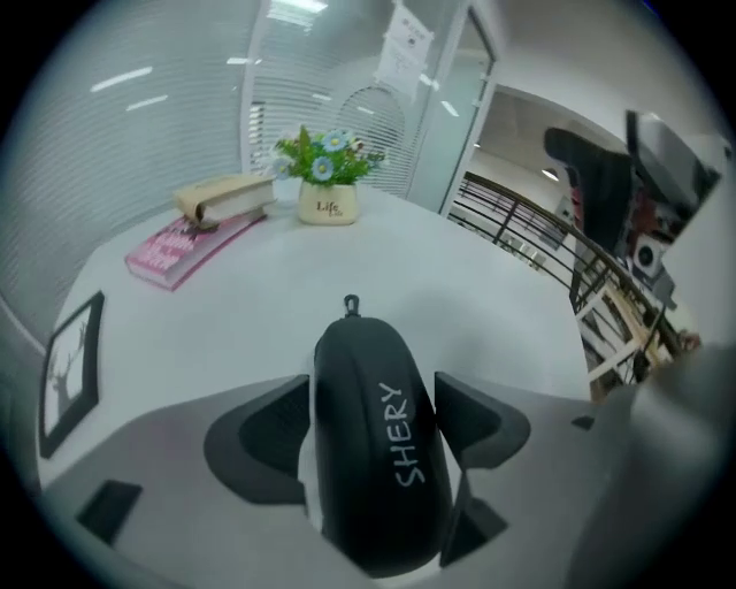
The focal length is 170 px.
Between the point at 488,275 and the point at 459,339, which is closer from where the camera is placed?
the point at 459,339

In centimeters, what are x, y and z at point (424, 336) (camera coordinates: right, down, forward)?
(5.7, 4.7, 17.6)

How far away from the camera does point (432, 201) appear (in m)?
1.688

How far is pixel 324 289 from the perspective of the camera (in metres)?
0.202

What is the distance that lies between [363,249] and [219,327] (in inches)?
8.93

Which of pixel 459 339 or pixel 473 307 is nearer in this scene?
pixel 459 339

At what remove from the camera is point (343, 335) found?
0.368 feet

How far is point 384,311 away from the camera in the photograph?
0.192 meters

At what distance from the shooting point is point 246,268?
8.01 inches

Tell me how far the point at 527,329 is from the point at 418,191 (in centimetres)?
149.4

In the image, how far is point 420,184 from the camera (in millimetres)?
1320

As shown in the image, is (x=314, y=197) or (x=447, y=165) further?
(x=447, y=165)

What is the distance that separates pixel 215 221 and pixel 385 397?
33.3cm

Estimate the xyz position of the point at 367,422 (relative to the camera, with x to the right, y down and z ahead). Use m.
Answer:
(-0.002, 0.068, 0.078)

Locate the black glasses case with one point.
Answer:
(358, 380)

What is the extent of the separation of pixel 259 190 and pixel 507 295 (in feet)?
1.598

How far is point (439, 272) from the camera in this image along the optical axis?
27.0 centimetres

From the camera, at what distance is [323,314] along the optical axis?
0.175 meters
